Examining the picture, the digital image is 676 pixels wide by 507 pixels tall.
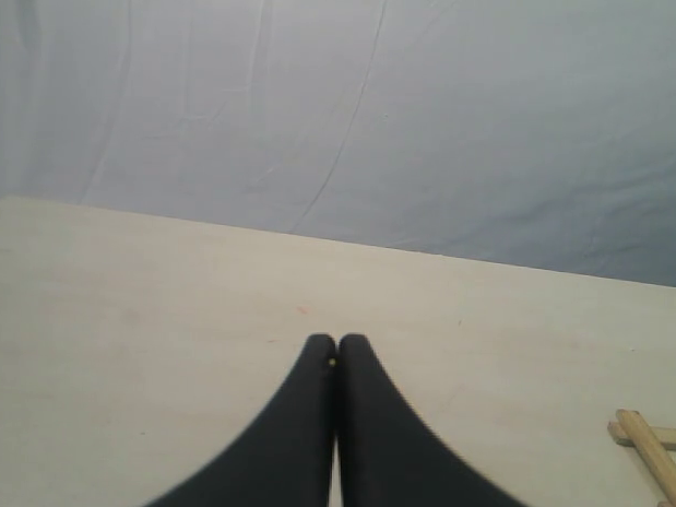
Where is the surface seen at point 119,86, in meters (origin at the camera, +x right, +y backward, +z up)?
(-0.291, -0.711, 0.222)

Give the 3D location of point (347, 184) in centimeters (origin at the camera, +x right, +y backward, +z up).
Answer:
(1.4, -78.3, 10.2)

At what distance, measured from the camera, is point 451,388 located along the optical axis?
469 mm

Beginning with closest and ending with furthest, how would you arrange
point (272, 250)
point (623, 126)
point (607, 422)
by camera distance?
1. point (607, 422)
2. point (272, 250)
3. point (623, 126)

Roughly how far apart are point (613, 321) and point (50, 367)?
56.7 cm

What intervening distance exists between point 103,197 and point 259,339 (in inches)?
16.55

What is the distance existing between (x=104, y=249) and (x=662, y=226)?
2.577 ft

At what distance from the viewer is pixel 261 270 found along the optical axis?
0.609m

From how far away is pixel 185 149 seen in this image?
29.55 inches

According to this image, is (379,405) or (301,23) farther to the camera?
(301,23)

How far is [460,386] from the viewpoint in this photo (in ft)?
1.554

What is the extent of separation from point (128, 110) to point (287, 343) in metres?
0.432

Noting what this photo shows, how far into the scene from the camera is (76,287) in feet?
1.730

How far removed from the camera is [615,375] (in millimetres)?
522

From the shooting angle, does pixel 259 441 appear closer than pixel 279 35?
Yes

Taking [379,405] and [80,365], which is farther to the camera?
[80,365]

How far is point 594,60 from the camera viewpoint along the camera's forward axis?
0.715m

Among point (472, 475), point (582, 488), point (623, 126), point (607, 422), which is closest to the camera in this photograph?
point (472, 475)

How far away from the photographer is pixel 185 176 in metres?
0.768

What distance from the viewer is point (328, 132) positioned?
0.748m

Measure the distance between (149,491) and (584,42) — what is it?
2.335 feet

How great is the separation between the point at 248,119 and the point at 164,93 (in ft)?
0.379

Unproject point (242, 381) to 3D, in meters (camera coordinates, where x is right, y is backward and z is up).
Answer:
(-0.077, -0.439, -0.103)
